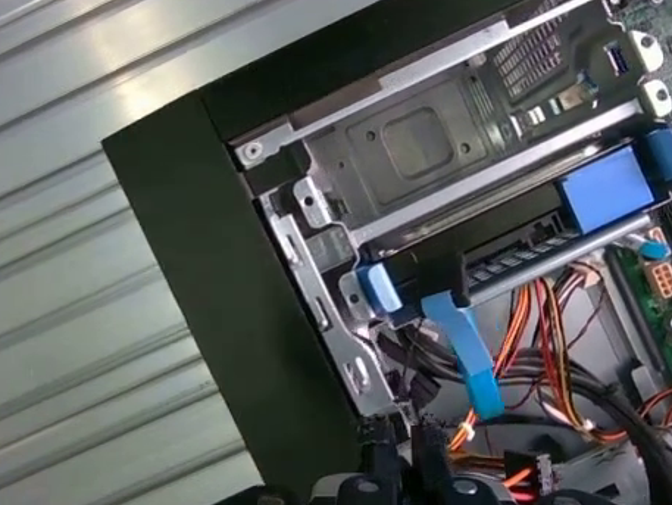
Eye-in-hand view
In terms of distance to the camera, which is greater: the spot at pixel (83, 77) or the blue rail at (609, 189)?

the spot at pixel (83, 77)

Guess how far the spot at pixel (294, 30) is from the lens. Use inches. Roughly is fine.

14 inches

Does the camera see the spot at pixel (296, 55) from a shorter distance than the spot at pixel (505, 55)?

yes

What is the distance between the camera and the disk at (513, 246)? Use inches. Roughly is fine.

8 inches

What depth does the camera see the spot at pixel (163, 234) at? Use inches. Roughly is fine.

7 inches

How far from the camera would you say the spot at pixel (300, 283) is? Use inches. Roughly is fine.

8 inches

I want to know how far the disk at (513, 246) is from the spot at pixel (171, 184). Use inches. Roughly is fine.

5 inches

